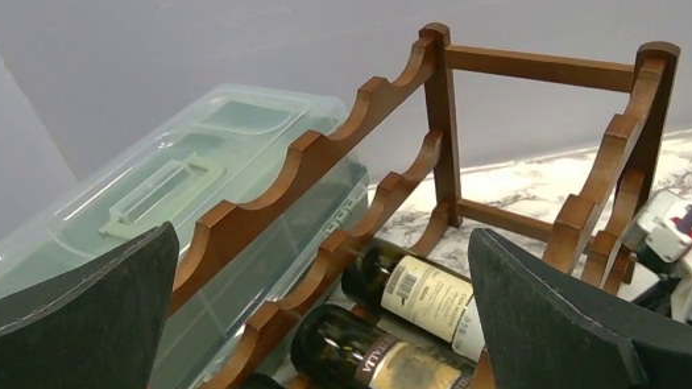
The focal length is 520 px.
Where's the olive-green wine bottle at (389, 280) relative to the claw, left or right? Tell me briefly.
Answer: Right, judging by the image.
Where's the dark wooden rack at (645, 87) relative to the claw, left or right? Tell me briefly.
Answer: Right, judging by the image.
Does the TCP fall short of the dark wooden rack after 37 cm along its heading?
Answer: No.
What's the along-axis gap between the gripper tips and the olive-green wine bottle at (389, 280), in cm? Roughly is fine. Tell me briefly.
Answer: Estimated 17 cm.
